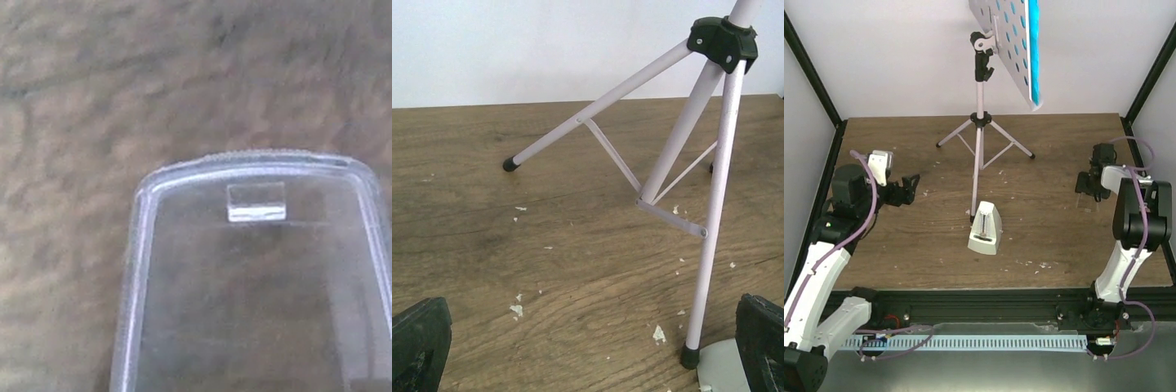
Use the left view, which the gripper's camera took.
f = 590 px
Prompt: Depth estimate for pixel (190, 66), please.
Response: 99 millimetres or so.

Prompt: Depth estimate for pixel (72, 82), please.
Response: 101 millimetres or so.

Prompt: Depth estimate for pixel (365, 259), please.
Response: 93 millimetres or so.

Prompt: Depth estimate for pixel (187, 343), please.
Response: 96 millimetres or so.

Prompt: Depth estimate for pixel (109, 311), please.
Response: 99 millimetres or so.

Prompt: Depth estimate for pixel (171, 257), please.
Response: 97 millimetres or so.

